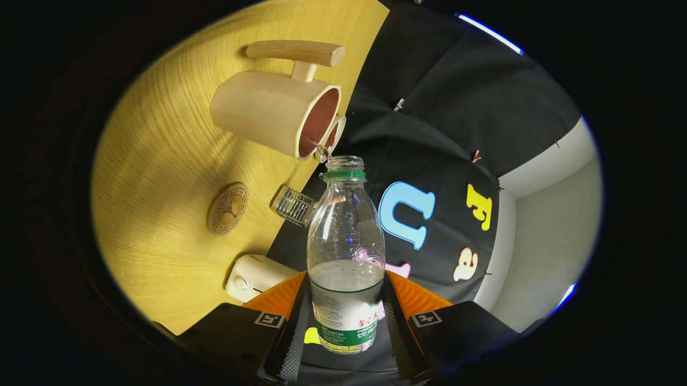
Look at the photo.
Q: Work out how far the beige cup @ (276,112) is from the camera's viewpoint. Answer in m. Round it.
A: 0.11 m.
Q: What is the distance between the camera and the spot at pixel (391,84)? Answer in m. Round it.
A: 0.82 m.
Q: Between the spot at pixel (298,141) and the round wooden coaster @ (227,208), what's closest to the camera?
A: The spot at pixel (298,141).
